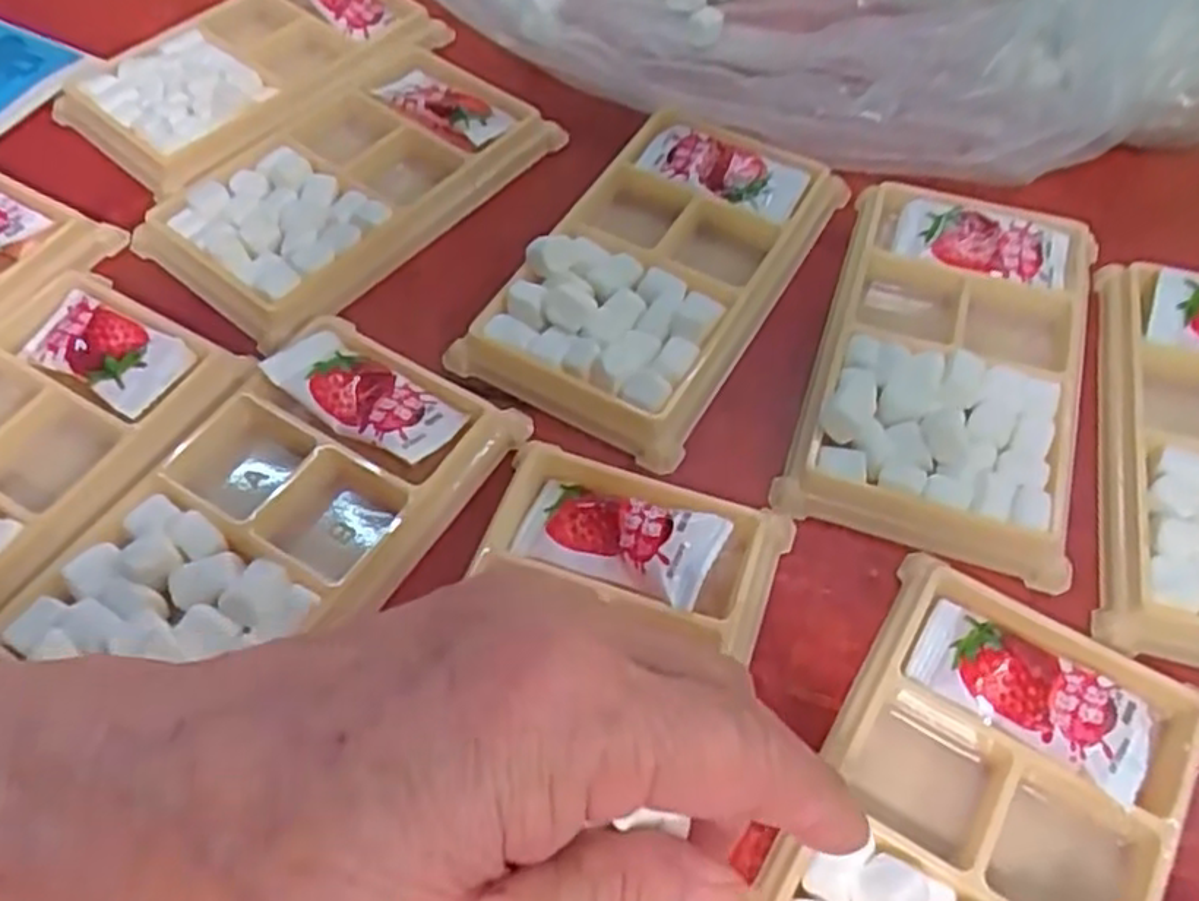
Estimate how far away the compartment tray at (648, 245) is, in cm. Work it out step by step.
Edges: (734, 132), (554, 417)
True size ~ 11.3 cm
Apparent size = sqrt((734 - 554)**2 + (417 - 132)**2) = 337 px
Focal length ~ 910 px
Distance = focal length * true size / apparent size = 910 * 11.3 / 337 = 30.5 cm
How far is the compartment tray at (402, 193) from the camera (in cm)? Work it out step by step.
Edges: (195, 294), (503, 92)
True size ~ 13.2 cm
Apparent size = sqrt((503 - 195)**2 + (294 - 92)**2) = 368 px
Distance = focal length * true size / apparent size = 910 * 13.2 / 368 = 32.6 cm
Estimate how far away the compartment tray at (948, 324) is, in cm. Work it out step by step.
Edges: (1019, 210), (917, 550)
True size ~ 10.9 cm
Apparent size = sqrt((1019 - 917)**2 + (550 - 210)**2) = 355 px
Distance = focal length * true size / apparent size = 910 * 10.9 / 355 = 27.9 cm
